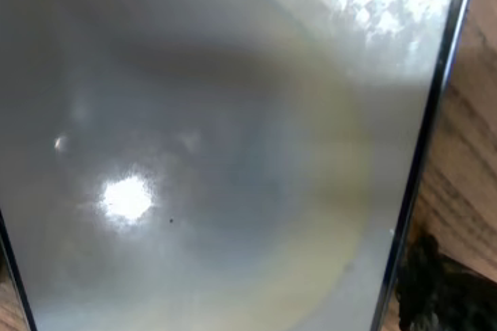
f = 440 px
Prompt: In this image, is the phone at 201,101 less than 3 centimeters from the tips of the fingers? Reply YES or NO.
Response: NO

